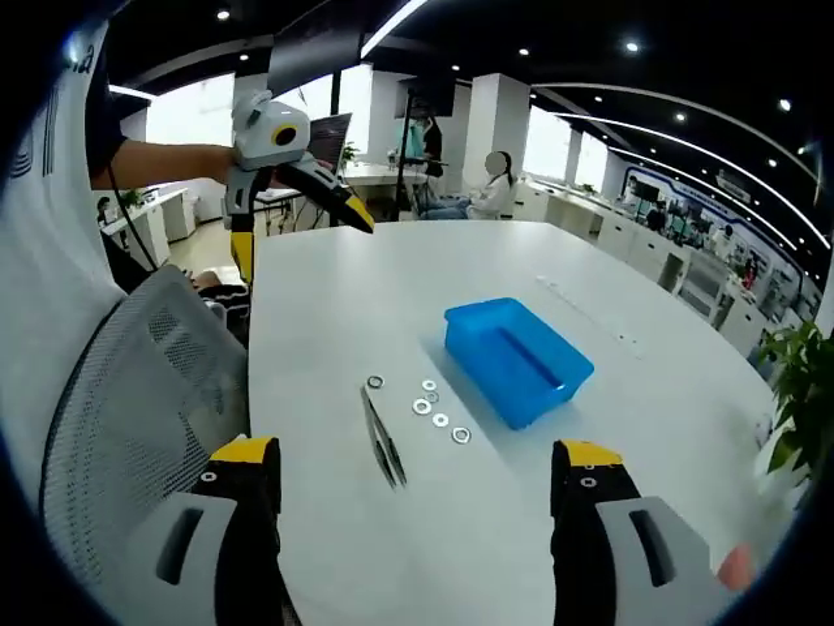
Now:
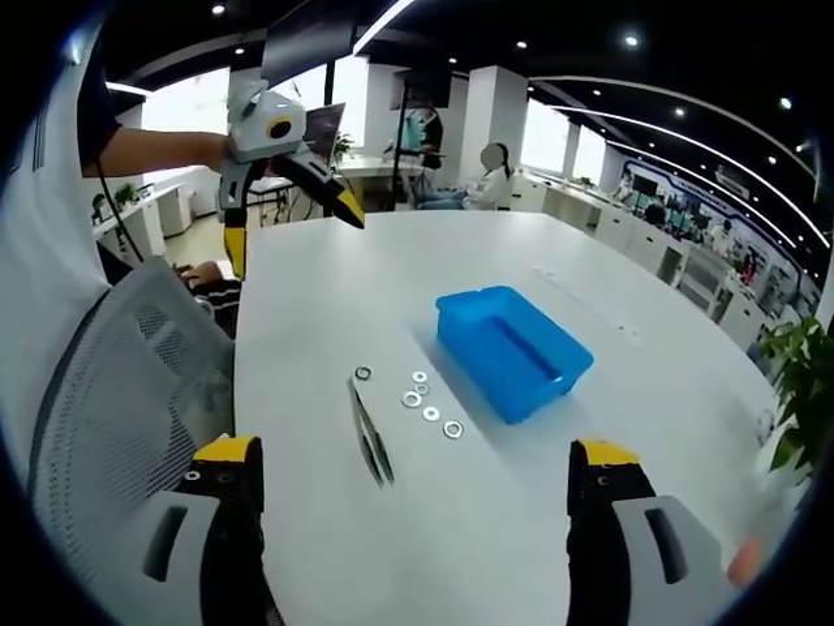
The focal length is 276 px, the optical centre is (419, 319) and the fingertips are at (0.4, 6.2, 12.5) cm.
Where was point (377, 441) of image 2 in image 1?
[390, 446]
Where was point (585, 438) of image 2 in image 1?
[568, 439]
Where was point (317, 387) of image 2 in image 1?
[330, 394]
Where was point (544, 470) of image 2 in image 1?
[544, 473]
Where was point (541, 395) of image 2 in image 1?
[544, 403]
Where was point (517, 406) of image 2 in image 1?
[522, 413]
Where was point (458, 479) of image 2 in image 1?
[466, 482]
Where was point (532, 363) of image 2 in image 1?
[536, 372]
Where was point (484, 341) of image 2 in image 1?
[490, 351]
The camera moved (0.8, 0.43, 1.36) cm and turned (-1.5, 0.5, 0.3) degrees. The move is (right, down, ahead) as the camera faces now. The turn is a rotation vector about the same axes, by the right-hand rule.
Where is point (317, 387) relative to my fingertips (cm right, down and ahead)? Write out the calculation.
Match in image 1: (330, 394)
Lens distortion: too large to triangulate
Estimated depth ≈ 26.7 cm
Right of the camera ≈ -10.7 cm
Down from the camera ≈ 7.2 cm
From the fingertips = (right, down, depth) − fingertips = (-10.7, 7.2, 26.7) − (0.4, 6.2, 12.5) = (-11.1, 1.0, 14.2) cm
Would closing now pinch that exact spot? no
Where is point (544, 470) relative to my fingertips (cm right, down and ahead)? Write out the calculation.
Match in image 1: (544, 473)
Lens distortion: too large to triangulate
Estimated depth ≈ 21.0 cm
Right of the camera ≈ 11.6 cm
Down from the camera ≈ 14.1 cm
From the fingertips = (right, down, depth) − fingertips = (11.6, 14.1, 21.0) − (0.4, 6.2, 12.5) = (11.2, 7.9, 8.5) cm
Would closing now pinch that exact spot? no
